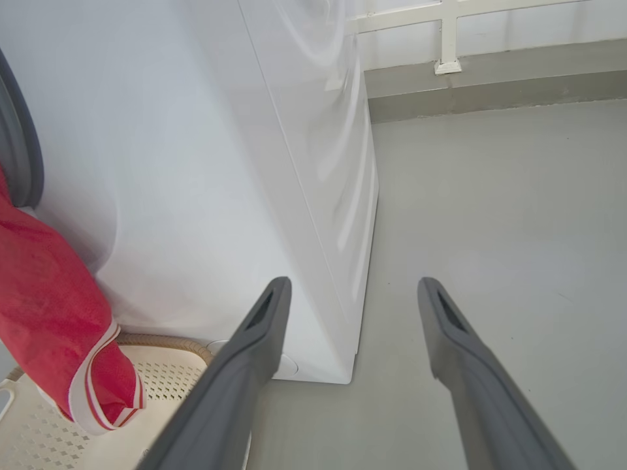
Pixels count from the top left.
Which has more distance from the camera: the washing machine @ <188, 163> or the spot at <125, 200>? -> the spot at <125, 200>
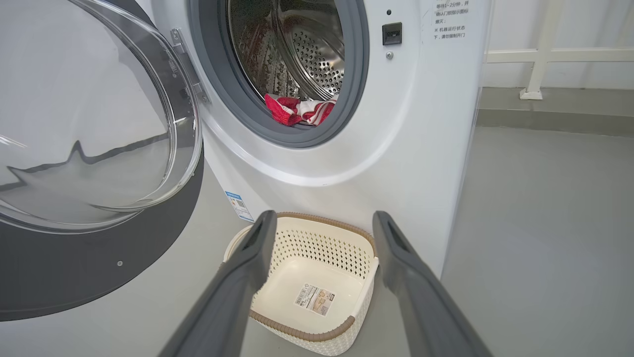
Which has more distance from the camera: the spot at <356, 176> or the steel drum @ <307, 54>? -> the steel drum @ <307, 54>
